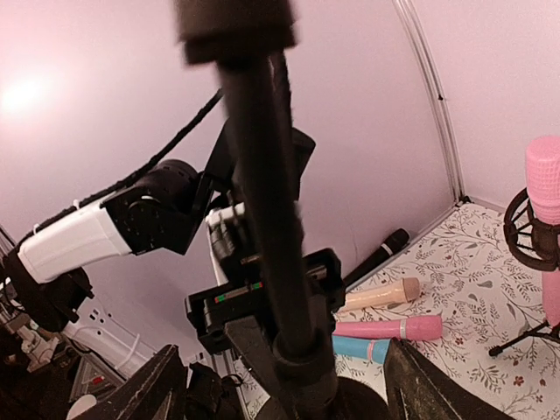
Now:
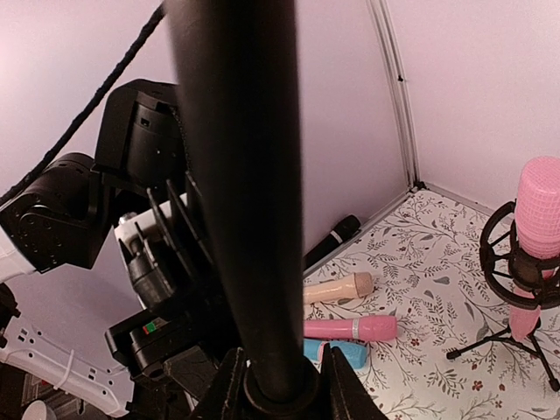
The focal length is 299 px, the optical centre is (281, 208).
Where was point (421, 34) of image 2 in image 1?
[455, 54]
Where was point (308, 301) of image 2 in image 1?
[359, 306]
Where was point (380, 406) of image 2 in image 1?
hidden
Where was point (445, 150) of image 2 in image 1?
[486, 163]
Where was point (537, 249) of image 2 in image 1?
[548, 215]
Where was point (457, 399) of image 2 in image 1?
[498, 394]
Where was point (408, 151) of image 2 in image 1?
[452, 167]
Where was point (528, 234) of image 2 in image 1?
[539, 201]
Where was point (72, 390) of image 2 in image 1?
[132, 370]
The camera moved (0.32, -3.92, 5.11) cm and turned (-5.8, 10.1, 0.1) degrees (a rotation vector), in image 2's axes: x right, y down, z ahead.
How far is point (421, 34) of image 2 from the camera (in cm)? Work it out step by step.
Match in image 1: (455, 54)
Lens distortion: too large to triangulate
Depth by eye ≈ 49.7 cm
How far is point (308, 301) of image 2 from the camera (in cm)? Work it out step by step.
Match in image 1: (359, 306)
Lens distortion: too large to triangulate
Depth by eye ≈ 55.0 cm
